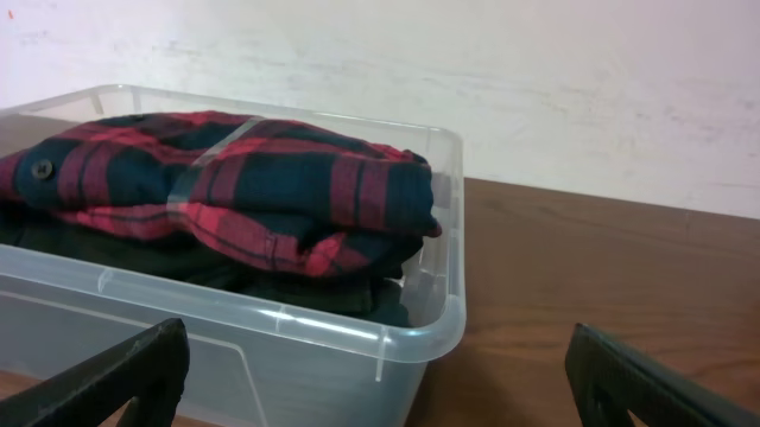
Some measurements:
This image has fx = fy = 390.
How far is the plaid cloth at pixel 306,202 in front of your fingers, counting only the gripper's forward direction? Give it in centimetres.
11.5 cm.
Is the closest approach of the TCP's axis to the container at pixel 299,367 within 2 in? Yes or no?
No.
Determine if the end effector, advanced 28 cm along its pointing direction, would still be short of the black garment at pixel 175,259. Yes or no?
No.
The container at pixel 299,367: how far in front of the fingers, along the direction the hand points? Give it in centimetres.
7.0 cm.
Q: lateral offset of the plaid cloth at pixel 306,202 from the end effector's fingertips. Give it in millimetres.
37 mm left.
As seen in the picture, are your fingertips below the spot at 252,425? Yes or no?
No.
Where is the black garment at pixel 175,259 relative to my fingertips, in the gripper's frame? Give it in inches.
4.9 in left, 2.1 in down, 5.2 in forward.
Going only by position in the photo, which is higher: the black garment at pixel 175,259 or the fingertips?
The black garment at pixel 175,259.
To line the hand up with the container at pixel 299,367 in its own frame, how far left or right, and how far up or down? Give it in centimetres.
3.9 cm left, 7.9 cm down.
